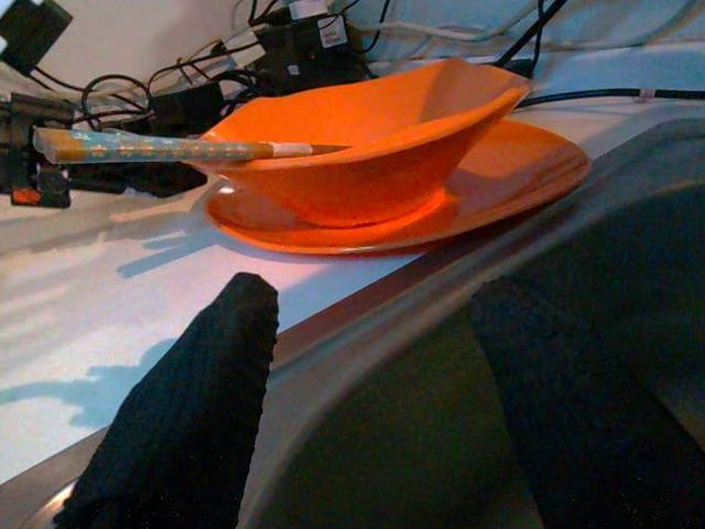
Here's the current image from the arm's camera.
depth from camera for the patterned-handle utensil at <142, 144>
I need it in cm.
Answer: approx. 16.8 centimetres
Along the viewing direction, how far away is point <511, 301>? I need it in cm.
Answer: approx. 8.8 centimetres
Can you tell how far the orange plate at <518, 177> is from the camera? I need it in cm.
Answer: approx. 25.4 centimetres
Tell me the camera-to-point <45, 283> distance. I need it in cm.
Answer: approx. 28.2 centimetres
